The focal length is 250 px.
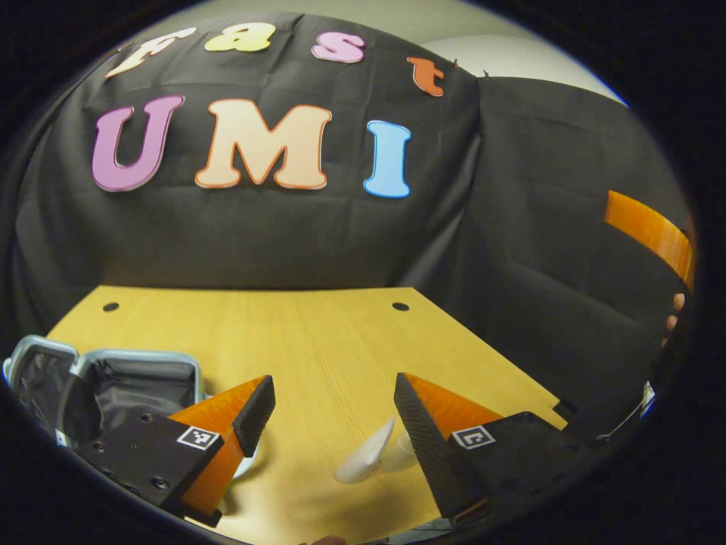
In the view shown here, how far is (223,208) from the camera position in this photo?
0.531 m

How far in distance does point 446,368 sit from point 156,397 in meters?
0.538

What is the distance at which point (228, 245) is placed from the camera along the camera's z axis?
0.583 m

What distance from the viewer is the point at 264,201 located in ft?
1.887

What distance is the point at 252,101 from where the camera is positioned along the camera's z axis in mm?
420

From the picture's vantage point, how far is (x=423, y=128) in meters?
0.682

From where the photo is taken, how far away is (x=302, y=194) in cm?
61.5

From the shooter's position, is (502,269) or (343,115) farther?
(502,269)

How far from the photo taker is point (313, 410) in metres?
0.312

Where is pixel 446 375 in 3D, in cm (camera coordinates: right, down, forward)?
(17.7, 23.4, 43.4)

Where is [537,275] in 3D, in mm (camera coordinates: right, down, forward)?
(590, 9, 661)

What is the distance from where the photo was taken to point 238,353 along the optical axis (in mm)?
399

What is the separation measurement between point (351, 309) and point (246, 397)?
21.56 inches

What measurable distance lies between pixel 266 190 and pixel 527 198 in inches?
32.74

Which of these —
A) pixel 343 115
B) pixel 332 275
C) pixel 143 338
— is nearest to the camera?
pixel 143 338

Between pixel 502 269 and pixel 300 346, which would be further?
pixel 502 269

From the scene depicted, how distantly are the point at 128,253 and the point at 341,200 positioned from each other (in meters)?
0.662

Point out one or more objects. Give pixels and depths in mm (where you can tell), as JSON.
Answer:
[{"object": "wooden table", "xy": [305, 341], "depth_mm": 482}, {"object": "white skin care tube", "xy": [369, 458]}, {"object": "suitcase", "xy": [108, 382]}]
